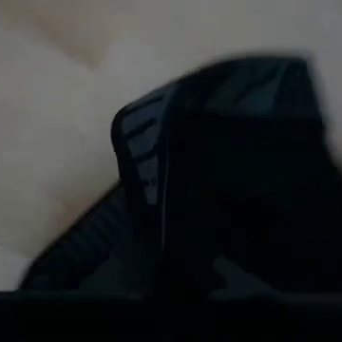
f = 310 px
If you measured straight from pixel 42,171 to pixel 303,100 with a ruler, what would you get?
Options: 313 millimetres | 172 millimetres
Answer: 172 millimetres
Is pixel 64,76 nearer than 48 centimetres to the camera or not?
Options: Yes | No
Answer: Yes
